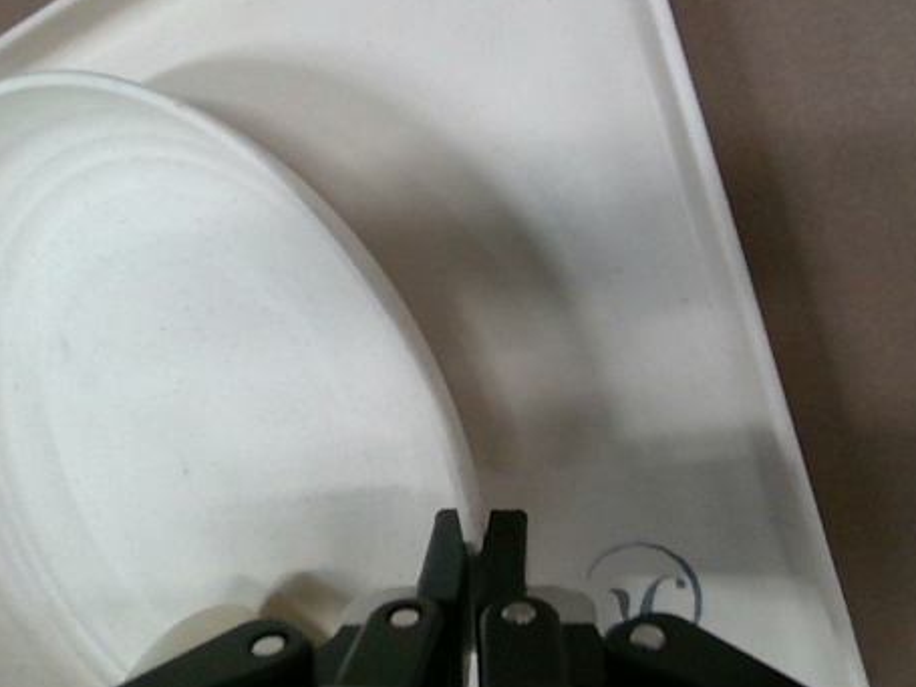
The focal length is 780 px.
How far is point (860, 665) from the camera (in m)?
0.15
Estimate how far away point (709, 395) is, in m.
0.15
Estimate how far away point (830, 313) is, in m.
0.14
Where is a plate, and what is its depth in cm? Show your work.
Position in the image: (168, 405)
Opposite edges: (48, 73), (216, 605)
Size in the image = √((216 - 48)² + (605 - 73)²) = 558 px
Real size ≈ 14.0 cm
Depth = focal length × real size / size in the image = 780 × 14.0 / 558 = 19.6 cm
